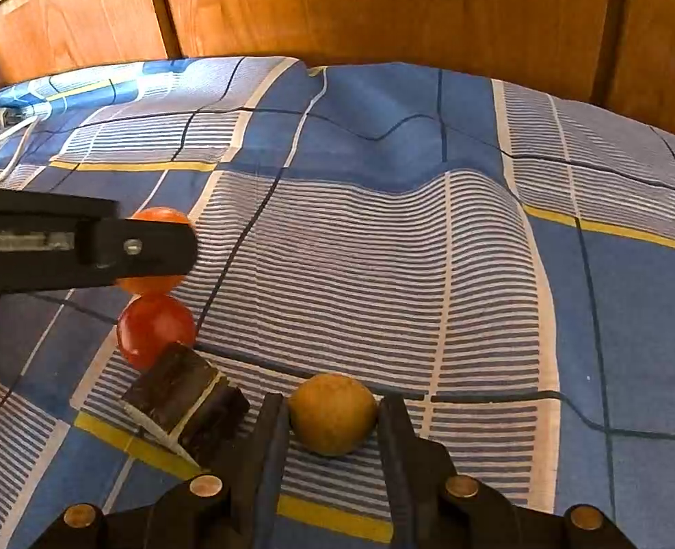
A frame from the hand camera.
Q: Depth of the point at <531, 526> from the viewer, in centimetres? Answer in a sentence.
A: Along the camera's viewing axis, the point at <531, 526> is 6.5 cm out.
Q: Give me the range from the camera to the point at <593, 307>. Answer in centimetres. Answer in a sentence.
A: The point at <593, 307> appears at a camera distance of 15.5 cm.
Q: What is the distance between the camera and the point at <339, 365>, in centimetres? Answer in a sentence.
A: The point at <339, 365> appears at a camera distance of 14.7 cm.
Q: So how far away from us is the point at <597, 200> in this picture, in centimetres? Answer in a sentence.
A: Seen from the camera, the point at <597, 200> lies at a depth of 19.5 cm.
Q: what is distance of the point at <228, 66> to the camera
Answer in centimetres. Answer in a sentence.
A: The distance between the lens and the point at <228, 66> is 30.3 cm.
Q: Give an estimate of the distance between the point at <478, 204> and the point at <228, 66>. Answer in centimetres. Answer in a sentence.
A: A straight line from the point at <478, 204> to the point at <228, 66> would be 24.0 cm long.
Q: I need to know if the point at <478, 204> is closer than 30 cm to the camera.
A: yes
